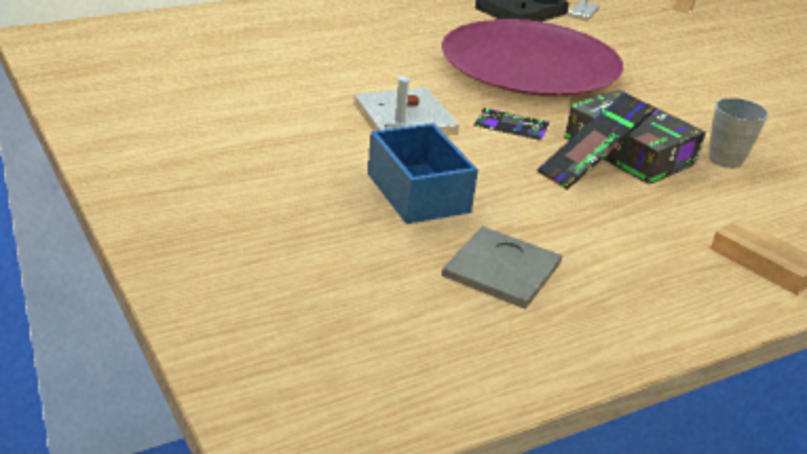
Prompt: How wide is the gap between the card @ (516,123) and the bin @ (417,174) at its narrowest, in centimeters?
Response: 11.9

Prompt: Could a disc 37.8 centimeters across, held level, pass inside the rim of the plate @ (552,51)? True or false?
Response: False

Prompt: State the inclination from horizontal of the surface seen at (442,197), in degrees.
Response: 90

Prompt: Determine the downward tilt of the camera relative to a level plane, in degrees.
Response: 33

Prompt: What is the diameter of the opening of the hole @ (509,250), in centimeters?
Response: 2.8

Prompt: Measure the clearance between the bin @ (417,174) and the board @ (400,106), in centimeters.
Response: 5.9

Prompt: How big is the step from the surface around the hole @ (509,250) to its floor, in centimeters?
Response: 0.4

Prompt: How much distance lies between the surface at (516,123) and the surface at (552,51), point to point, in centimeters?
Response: 24.0

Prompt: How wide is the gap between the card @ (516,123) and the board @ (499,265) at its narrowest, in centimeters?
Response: 23.0

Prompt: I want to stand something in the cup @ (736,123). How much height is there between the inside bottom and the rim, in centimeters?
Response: 5.9

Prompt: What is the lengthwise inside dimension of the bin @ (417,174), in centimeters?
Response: 9.8

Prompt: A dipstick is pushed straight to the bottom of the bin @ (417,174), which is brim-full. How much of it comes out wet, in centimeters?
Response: 4.9

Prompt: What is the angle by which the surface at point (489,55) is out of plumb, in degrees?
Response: 90

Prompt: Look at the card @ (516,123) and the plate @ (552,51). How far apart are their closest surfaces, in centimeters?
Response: 3.7

